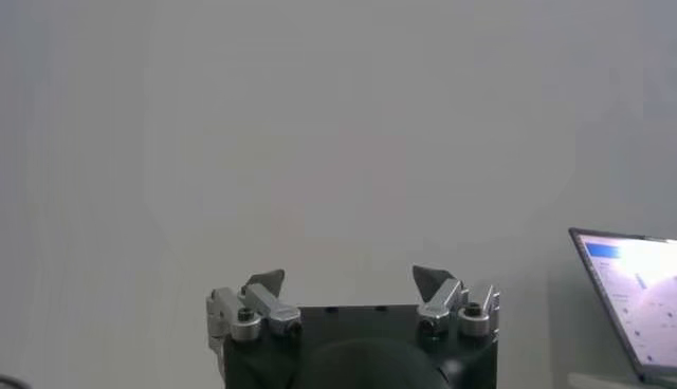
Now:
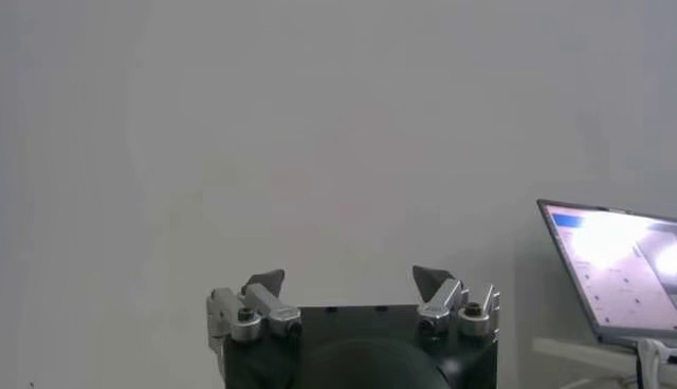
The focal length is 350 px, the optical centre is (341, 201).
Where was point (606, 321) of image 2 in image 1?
[648, 360]
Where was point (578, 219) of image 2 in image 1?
[614, 249]
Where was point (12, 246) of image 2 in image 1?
[73, 276]
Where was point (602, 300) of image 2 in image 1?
[643, 336]
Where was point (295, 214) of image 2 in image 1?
[326, 244]
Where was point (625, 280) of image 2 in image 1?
[669, 315]
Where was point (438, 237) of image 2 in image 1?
[467, 266]
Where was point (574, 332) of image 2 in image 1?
[615, 366]
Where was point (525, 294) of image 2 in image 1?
[559, 325]
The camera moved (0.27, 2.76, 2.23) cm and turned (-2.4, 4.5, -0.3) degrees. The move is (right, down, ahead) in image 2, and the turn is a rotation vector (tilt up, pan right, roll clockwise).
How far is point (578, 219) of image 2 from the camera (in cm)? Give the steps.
Match in image 1: (614, 249)
Lens distortion: small
Corrected for the turn = (614, 249) rotated by (2.4, -4.5, 0.3) degrees = (571, 233)
Disparity in y = 233 - 219 = 14 px
Pixels from centre = 233 - 201 = 32 px
Depth = (focal length * move down - pixels from centre * move ahead) / disparity = (350 * 2.76 - 32 * 2.23) / 14 = (966 - 71.36) / 14 = 894.64 / 14 = 63.9 cm
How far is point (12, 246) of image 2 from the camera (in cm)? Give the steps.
Match in image 1: (73, 276)
Lens distortion: small
Corrected for the turn = (73, 276) rotated by (2.4, -4.5, 0.3) degrees = (29, 264)
Disparity in y = 264 - 246 = 18 px
Pixels from centre = 264 - 201 = 63 px
Depth = (focal length * move down - pixels from centre * move ahead) / disparity = (350 * 2.76 - 63 * 2.23) / 18 = (966 - 140.49) / 18 = 825.51 / 18 = 45.9 cm
